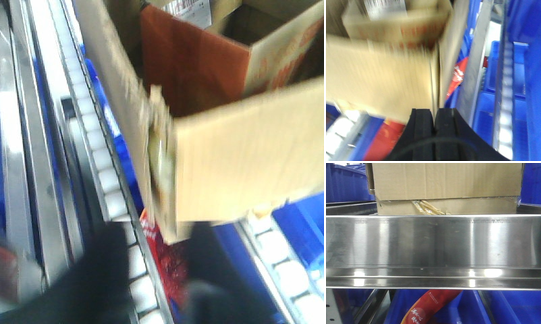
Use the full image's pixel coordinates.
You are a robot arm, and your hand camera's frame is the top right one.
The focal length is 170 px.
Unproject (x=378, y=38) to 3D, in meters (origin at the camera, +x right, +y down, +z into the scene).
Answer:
(-0.089, -0.067, 0.275)

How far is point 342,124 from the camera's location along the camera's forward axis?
1.189ft

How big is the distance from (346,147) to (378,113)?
0.107m

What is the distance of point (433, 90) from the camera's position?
22.2cm

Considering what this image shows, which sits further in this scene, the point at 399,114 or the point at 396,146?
the point at 399,114

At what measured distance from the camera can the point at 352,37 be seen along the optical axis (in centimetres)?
27.8

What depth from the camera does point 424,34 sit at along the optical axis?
0.286 metres

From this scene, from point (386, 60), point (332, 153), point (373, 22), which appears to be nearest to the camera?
point (386, 60)

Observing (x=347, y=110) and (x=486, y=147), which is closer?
(x=486, y=147)

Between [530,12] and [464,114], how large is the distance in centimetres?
31.5

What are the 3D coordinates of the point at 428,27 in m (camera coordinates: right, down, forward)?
(-0.009, -0.086, 0.275)

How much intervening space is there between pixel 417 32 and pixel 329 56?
132 mm

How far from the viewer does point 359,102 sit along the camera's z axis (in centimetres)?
30.1

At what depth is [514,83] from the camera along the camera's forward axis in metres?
0.398

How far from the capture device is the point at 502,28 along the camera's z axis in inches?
19.50

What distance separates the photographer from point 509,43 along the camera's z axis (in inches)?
18.32

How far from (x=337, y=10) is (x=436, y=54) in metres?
0.236
